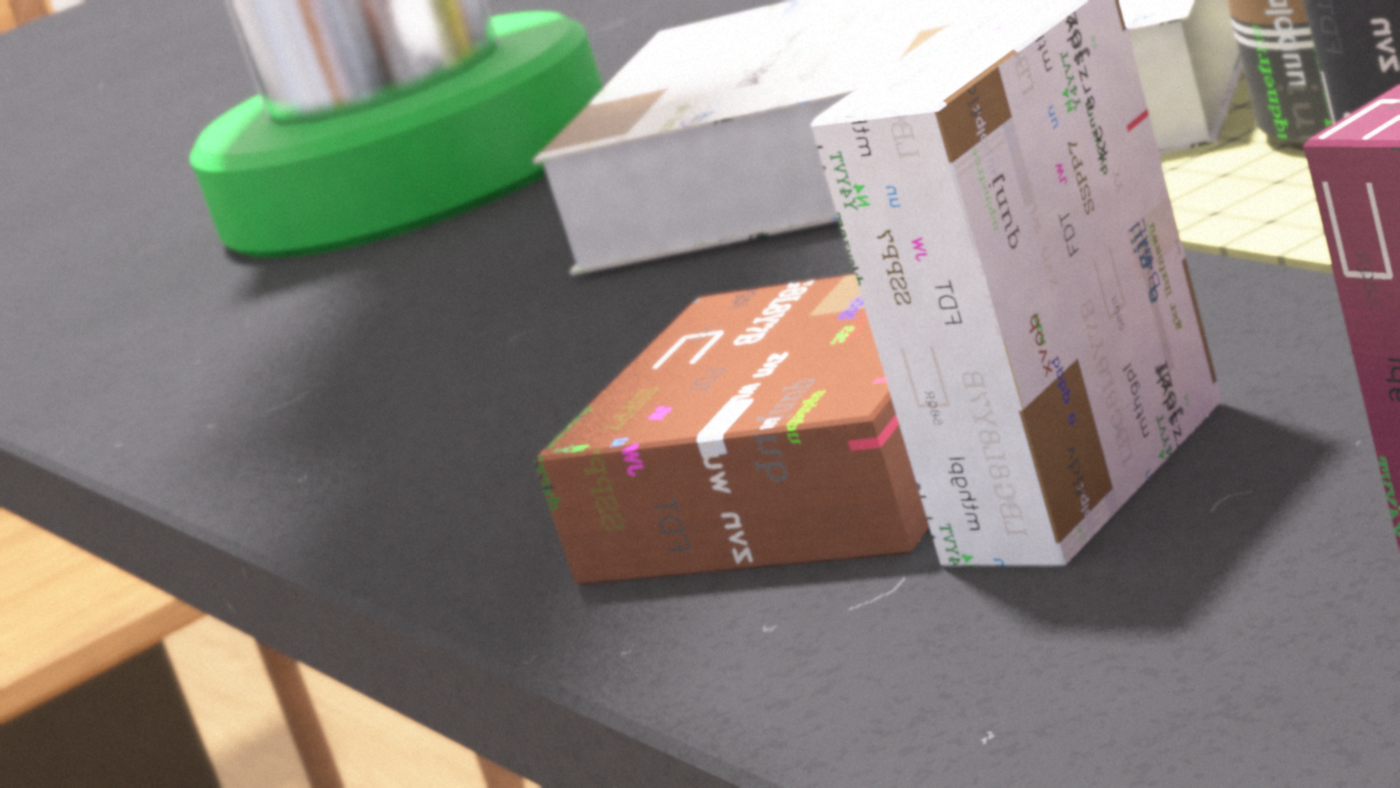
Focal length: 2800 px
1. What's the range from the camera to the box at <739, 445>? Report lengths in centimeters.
51.9
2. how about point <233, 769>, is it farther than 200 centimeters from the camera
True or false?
true
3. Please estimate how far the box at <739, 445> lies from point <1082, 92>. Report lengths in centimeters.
9.0
